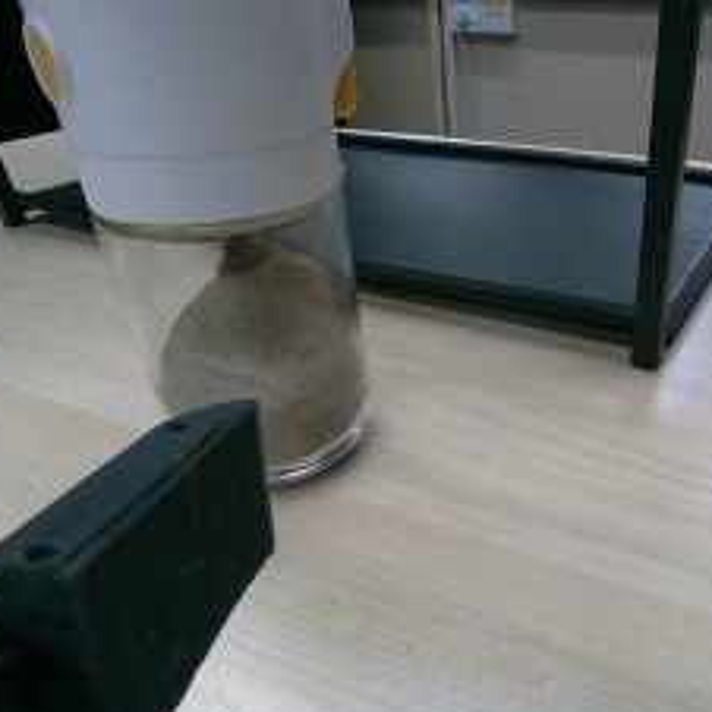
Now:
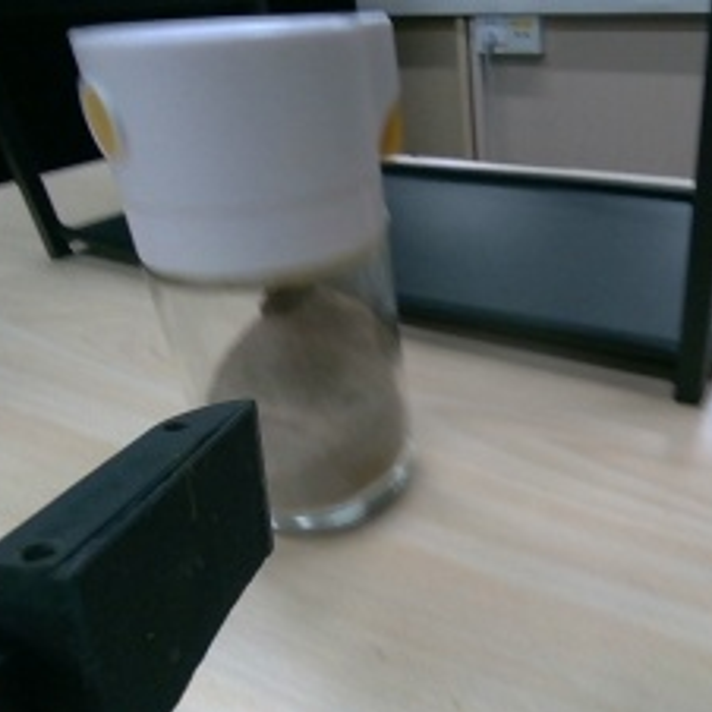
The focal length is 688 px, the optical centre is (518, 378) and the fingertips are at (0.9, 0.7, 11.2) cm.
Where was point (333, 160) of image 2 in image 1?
[284, 107]
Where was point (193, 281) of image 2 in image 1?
[145, 232]
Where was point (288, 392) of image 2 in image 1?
[243, 348]
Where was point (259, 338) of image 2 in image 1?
[214, 296]
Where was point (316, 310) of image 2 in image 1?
[273, 269]
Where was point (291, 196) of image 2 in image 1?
[241, 142]
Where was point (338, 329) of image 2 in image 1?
[295, 287]
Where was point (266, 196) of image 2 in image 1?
[215, 140]
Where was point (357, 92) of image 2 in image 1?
[309, 37]
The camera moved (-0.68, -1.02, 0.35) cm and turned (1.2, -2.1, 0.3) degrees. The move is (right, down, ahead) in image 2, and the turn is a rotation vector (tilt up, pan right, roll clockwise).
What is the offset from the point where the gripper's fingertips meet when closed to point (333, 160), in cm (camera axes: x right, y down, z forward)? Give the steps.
Same point in image 1: (284, 107)
Lens distortion: small, but the shift is too small to rely on once the turn is undone
Estimated depth ≈ 20.2 cm
Right of the camera = (x - centre x) · depth / focal length = (333 - 518) · 20.2 / 688 = -5.4 cm
Down from the camera = (y - centre y) · depth / focal length = (160 - 378) · 20.2 / 688 = -6.4 cm
From the fingertips = (right, down, depth) - fingertips = (-5.4, -6.4, 20.2) - (0.9, 0.7, 11.2) = (-6.3, -7.1, 9.0) cm
Is that point where the fingertips would close? no
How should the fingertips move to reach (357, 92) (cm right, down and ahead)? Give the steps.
Same point in image 1: (309, 37)
Lens distortion: small, but the shift is too small to rely on once the turn is undone
Estimated depth ≈ 20.2 cm
Right of the camera = (x - centre x) · depth / focal length = (357 - 518) · 20.2 / 688 = -4.7 cm
Down from the camera = (y - centre y) · depth / focal length = (92 - 378) · 20.2 / 688 = -8.4 cm
From the fingertips = (right, down, depth) - fingertips = (-4.7, -8.4, 20.2) - (0.9, 0.7, 11.2) = (-5.6, -9.1, 9.0) cm
Is that point where the fingertips would close? no
